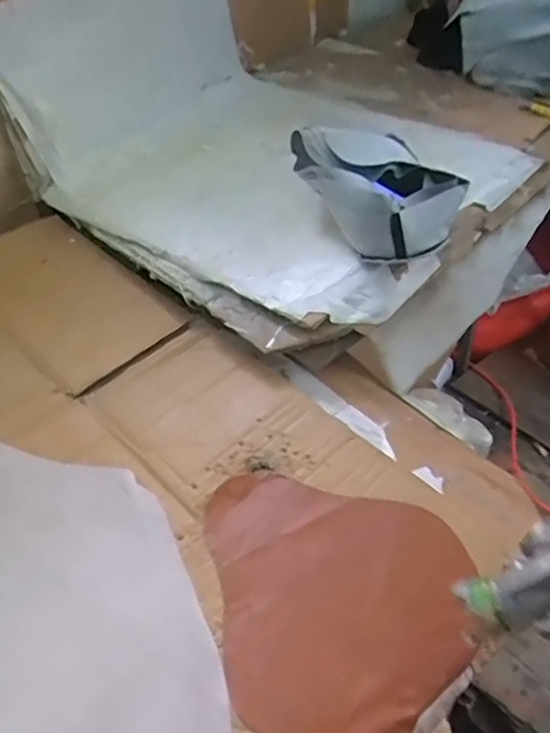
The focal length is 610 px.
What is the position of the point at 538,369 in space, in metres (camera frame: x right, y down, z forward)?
(0.714, 0.009, 1.650)

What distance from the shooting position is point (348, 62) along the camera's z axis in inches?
55.61

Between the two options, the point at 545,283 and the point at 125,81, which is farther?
the point at 545,283

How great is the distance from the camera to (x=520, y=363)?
1681 millimetres

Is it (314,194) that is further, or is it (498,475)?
(314,194)

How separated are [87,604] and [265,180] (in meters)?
0.718

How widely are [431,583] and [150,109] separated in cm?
108.4

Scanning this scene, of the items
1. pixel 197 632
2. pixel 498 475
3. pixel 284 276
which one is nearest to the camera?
pixel 197 632

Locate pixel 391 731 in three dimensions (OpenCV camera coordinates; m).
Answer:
(0.110, 0.344, 0.577)

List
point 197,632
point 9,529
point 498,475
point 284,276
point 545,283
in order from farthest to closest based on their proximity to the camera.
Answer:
point 545,283
point 284,276
point 498,475
point 9,529
point 197,632

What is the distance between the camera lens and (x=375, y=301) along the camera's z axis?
2.894 ft

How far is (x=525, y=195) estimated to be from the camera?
1.018 metres

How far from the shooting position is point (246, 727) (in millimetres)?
578

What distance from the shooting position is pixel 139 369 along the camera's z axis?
2.968 ft

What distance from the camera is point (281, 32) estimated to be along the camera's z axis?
152.2cm

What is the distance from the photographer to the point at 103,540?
0.693 meters

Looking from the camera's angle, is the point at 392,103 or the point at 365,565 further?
the point at 392,103

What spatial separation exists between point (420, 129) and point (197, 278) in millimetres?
527

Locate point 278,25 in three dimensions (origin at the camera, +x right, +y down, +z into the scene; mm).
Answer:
(9, -848, 1514)

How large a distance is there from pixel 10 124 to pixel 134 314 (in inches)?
18.92

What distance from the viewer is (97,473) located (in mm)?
756

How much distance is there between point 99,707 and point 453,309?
0.779 meters

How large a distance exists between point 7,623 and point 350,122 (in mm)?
1044
